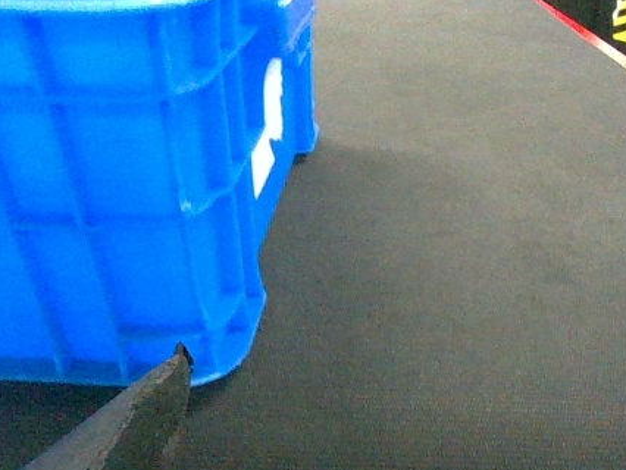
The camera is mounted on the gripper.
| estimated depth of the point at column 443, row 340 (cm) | 30.0 |
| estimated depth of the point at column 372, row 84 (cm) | 72.3 |
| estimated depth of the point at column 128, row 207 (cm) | 22.8 |
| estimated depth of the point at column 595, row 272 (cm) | 34.6 |
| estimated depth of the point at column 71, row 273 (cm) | 24.6 |
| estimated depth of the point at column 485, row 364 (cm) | 28.3 |
